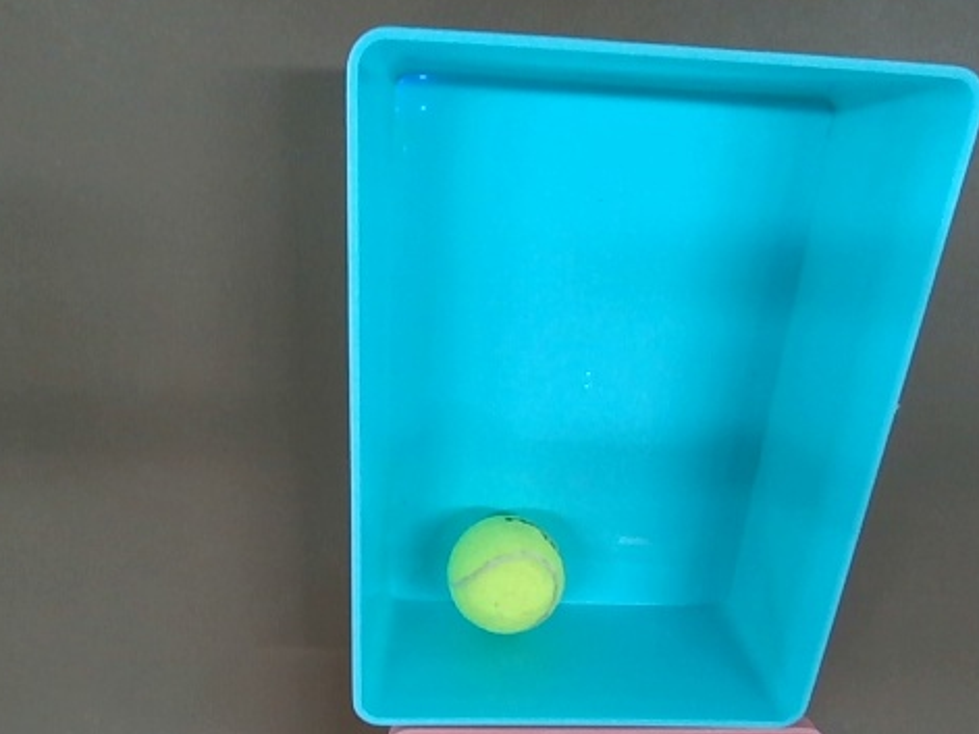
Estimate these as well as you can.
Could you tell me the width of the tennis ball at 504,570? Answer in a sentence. It's about 0.063 meters across.
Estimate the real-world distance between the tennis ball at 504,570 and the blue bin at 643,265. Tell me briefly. 0.176 meters or so.
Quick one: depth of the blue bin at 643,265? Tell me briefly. About 0.419 meters from the camera.
